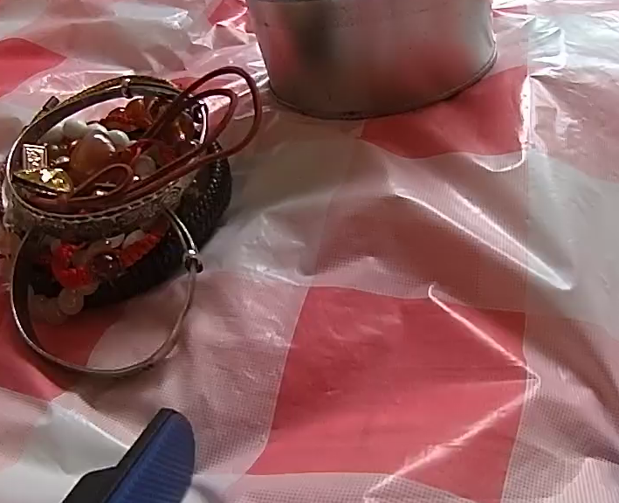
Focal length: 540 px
Not the pixel distance, the real one: how far is point (196,410) from the crinkled red-and-white checked plastic sheet at (497,292)? Answer: 0.078 m.
What distance separates the crinkled red-and-white checked plastic sheet at (497,292) from the camera? Answer: 0.127 m.
Tell me the distance between the camera and point (33,221). Answer: 0.146 m.
Give me the direct distance from point (617,330) to point (33,221). Answer: 0.162 m.
Find the distance between point (206,23) and the camera. Answer: 0.264 m.
From point (378,465), how far is point (266,458)? Answer: 0.024 m.
Less than 0.08 m between the lens and point (378,465)? Reply YES or NO. Answer: NO.
